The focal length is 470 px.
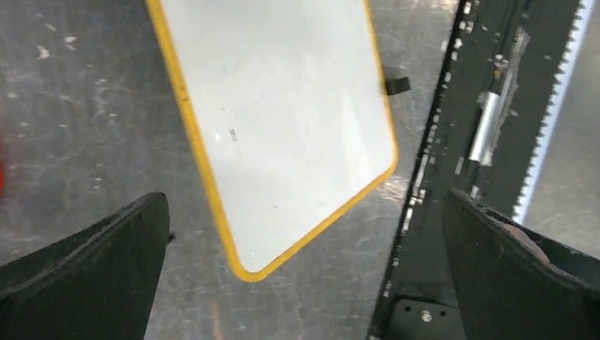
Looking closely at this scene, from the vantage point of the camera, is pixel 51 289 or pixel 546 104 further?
pixel 546 104

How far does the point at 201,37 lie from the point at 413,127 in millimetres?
255

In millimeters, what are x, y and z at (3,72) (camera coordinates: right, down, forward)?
(-251, -83, 399)

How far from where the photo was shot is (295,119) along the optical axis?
0.330m

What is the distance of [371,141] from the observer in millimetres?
406

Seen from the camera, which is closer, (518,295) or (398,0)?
(518,295)

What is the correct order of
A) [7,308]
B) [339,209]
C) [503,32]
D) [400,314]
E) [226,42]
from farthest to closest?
[400,314] > [503,32] > [339,209] > [226,42] > [7,308]

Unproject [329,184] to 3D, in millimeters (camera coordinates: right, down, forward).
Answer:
(23, 10, 361)

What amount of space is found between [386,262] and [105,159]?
0.958ft

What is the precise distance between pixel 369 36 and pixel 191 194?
0.217 metres

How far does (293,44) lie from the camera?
328mm

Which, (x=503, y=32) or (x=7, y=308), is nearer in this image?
(x=7, y=308)

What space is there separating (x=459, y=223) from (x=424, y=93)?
0.341 metres

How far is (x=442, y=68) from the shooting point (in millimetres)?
453

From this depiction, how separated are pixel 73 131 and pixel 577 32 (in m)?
0.486

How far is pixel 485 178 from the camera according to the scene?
0.478m

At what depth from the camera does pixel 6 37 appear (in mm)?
391

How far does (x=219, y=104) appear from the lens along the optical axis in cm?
27.9

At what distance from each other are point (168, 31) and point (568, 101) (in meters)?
0.406

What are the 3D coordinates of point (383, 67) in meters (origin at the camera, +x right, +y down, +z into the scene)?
(0.078, -0.097, 0.438)

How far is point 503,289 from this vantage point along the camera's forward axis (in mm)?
101

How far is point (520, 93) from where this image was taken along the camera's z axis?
460 millimetres

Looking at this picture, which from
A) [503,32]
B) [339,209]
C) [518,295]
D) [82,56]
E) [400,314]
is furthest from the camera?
[400,314]
